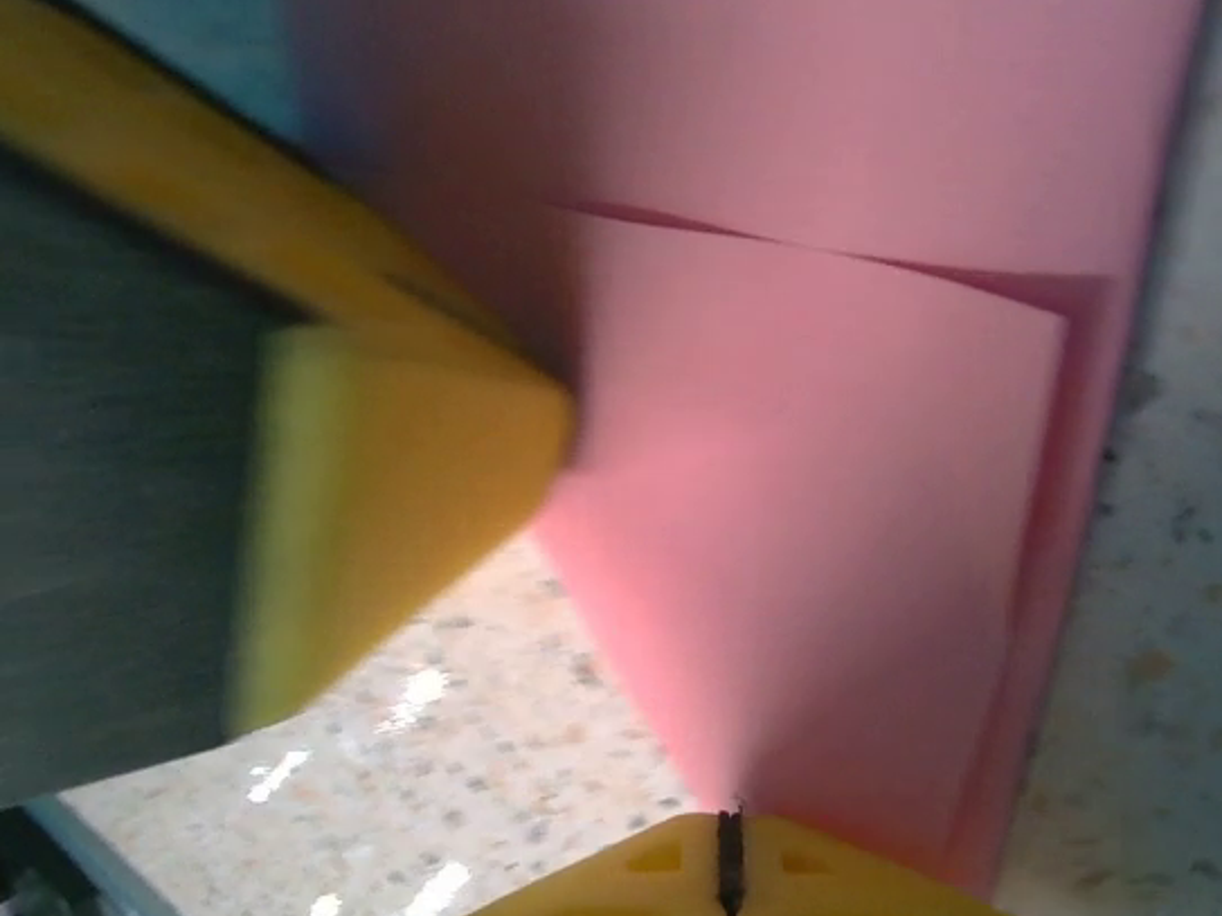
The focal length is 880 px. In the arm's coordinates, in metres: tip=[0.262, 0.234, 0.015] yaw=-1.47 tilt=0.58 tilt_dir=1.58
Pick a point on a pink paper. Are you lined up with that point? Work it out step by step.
Pink paper: at (968, 133)
Spot straight below the gripper: (782, 809)
Gap right in the picture ≈ 0.015 m
Gap up in the picture ≈ 0.070 m
Picture right, in the arm's axes = (cos(yaw), sin(yaw)) = (cos(-1.47), sin(-1.47)) = (0.101, -0.995)
Picture up, in the arm's axes = (-sin(yaw), cos(yaw)) = (0.995, 0.101)
Move = gap right * picture right + gap up * picture up = 0.015 * (0.101, -0.995) + 0.070 * (0.995, 0.101) = (0.071, -0.008) m
Goal = tip + move = (0.262, 0.234) + (0.071, -0.008) = (0.333, 0.226) m
Distance to move = sqrt(0.071^2 + (-0.008)^2) = 0.071 m
Lined up (within 0.02 m)? 0.071 >= 0.02, so no
